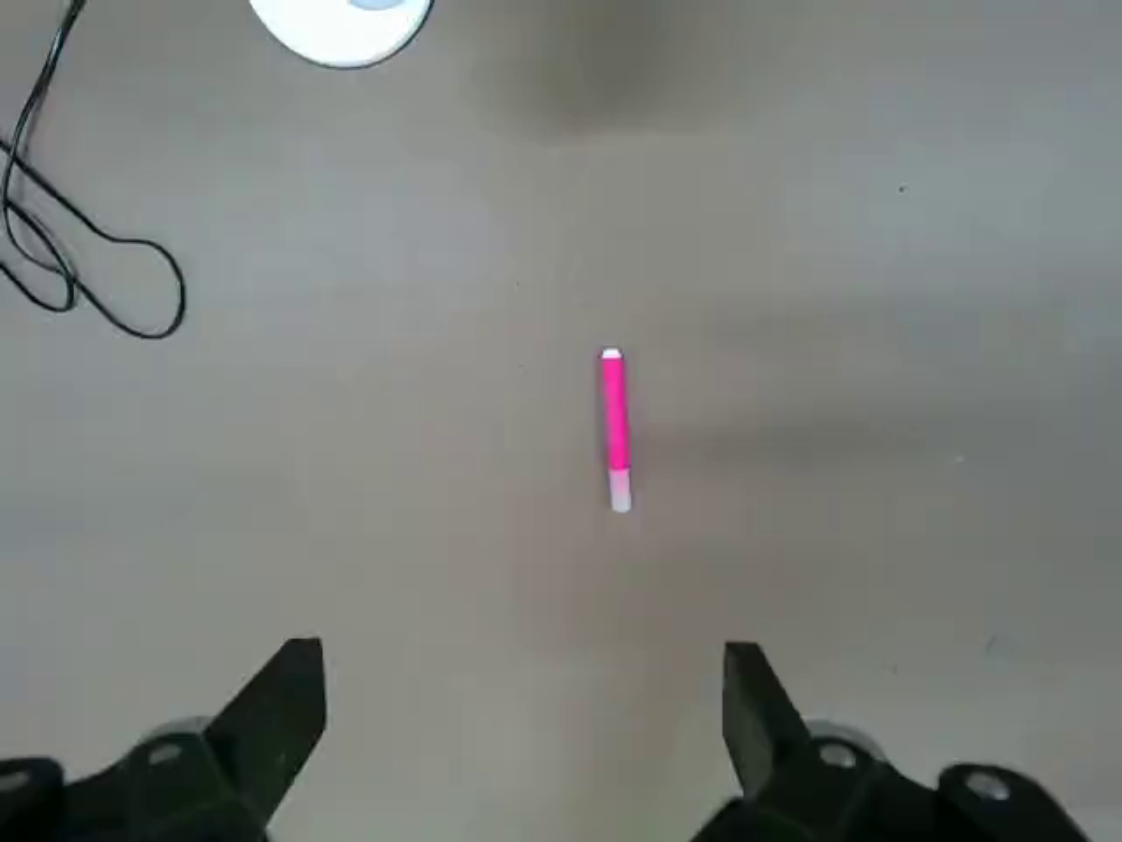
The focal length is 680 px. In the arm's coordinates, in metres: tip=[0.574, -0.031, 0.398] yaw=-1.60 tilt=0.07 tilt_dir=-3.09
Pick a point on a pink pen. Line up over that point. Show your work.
Pink pen: pixel (614, 430)
Spot straight below the gripper: (559, 398)
Gap right in the picture ≈ 0.044 m
Gap up in the picture ≈ -0.025 m
Picture right, in the arm's axes = (cos(yaw), sin(yaw)) = (cos(-1.60), sin(-1.60)) = (-0.029, -1.000)
Picture up, in the arm's axes = (-sin(yaw), cos(yaw)) = (1.000, -0.029)
Move = gap right × picture right + gap up × picture up = 0.044 × (-0.029, -1.000) + (-0.025) × (1.000, -0.029) = (-0.026, -0.043) m
New position = tip + move = (0.574, -0.031) + (-0.026, -0.043) = (0.548, -0.074) m
Length of the move = √((-0.026)² + (-0.043)²) = 0.050 m
Lined up before the move (within 0.02 m)? 0.050 ≥ 0.02, so no
